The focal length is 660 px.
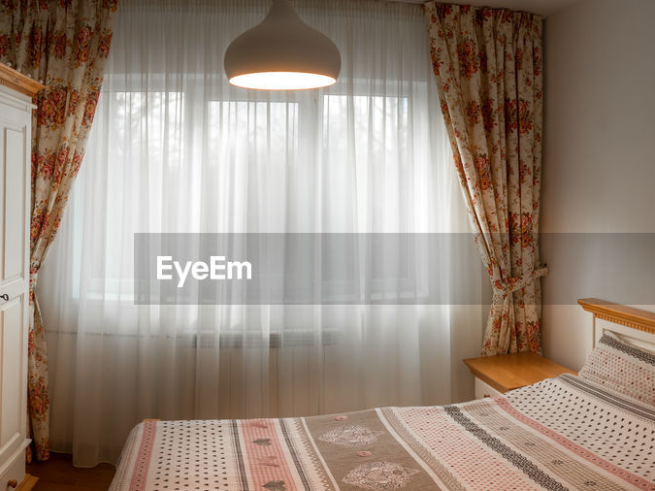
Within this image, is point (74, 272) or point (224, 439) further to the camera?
point (74, 272)

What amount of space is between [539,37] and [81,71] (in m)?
2.67

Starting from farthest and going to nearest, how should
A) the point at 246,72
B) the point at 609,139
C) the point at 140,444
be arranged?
the point at 609,139 → the point at 140,444 → the point at 246,72

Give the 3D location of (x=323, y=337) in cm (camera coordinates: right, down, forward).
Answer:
(-2, 54, 386)

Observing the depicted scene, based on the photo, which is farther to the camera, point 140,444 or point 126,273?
point 126,273

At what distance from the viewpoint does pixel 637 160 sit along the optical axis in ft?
10.8

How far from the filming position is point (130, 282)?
12.3 feet

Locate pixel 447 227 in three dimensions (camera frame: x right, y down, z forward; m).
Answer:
(0.72, -0.10, 3.96)

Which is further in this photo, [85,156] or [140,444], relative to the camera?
[85,156]

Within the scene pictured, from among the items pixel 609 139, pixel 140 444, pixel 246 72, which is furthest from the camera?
pixel 609 139

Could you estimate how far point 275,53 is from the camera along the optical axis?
187 cm

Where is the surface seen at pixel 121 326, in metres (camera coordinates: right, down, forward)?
(-1.18, 0.47, 3.74)

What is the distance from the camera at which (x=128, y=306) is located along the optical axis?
148 inches

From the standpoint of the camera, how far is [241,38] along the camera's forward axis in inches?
77.3

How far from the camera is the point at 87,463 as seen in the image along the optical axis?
145 inches

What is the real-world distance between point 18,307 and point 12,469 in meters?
0.76

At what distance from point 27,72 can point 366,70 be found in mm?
1901

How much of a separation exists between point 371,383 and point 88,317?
66.3 inches

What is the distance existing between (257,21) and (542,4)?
5.34 ft

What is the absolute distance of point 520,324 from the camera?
13.2 ft

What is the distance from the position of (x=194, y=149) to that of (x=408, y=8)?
1496 mm

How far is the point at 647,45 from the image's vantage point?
10.6 feet

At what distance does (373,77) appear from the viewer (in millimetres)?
3874
